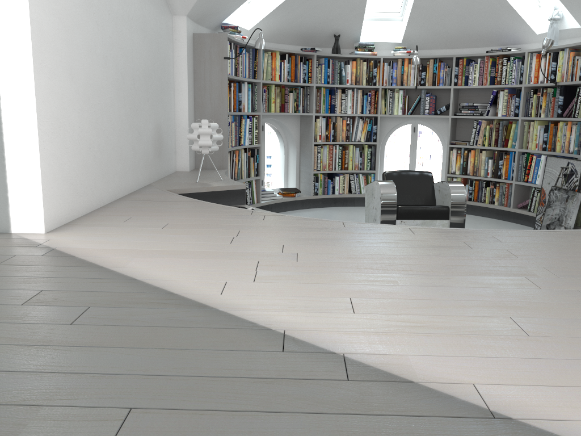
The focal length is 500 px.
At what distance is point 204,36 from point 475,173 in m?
3.81

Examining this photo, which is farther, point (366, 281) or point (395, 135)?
point (395, 135)

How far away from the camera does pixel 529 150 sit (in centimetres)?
591

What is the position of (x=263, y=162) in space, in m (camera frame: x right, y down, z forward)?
(-0.60, -0.89, 11.14)

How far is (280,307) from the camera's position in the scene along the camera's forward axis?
1566 mm

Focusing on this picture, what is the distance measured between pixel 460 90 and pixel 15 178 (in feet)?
19.2

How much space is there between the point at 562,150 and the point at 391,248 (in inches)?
165

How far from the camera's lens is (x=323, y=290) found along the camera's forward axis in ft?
5.65

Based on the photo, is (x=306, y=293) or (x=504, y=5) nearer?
(x=306, y=293)

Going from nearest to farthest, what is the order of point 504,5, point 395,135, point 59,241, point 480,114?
point 59,241 < point 504,5 < point 480,114 < point 395,135

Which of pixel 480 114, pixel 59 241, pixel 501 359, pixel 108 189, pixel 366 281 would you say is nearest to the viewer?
pixel 501 359

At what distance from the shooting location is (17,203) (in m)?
2.42

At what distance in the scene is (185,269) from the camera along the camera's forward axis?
6.33 feet

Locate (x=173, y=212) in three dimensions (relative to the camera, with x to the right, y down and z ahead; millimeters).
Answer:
(-701, 55, 3009)

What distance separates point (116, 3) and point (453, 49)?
16.1 ft

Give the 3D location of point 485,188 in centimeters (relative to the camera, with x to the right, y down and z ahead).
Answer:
(253, -19, 653)

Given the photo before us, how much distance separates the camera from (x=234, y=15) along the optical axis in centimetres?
573

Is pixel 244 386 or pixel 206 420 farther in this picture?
pixel 244 386

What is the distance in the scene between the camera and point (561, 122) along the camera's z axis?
5551mm

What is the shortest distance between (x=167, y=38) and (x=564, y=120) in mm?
4211

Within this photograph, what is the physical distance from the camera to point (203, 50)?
5059mm

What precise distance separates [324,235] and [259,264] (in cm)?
57

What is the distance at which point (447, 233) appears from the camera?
2584 millimetres
